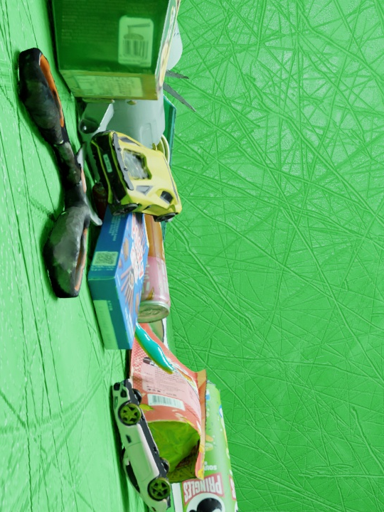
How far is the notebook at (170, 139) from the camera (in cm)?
89.2
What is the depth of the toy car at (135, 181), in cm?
59.1
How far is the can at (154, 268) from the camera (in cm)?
79.8
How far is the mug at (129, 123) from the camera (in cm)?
65.3
